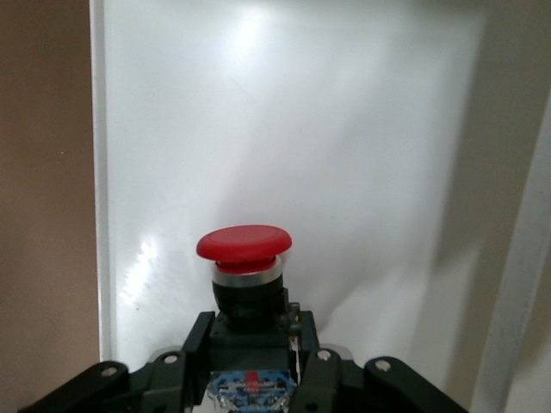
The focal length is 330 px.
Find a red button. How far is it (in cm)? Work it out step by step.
Position in the image: (244, 249)
Edge pixels: (197, 252), (289, 246)
Span in pixels = √((289 − 197)² + (252 − 246)²) = 92 px
True span ≈ 3.8 cm
Depth = focal length × true span ÷ span in pixels = 330 × 3.8 ÷ 92 = 13.6 cm
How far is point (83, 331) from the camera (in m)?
0.358
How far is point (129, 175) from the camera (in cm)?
15.9
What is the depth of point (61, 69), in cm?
29.5
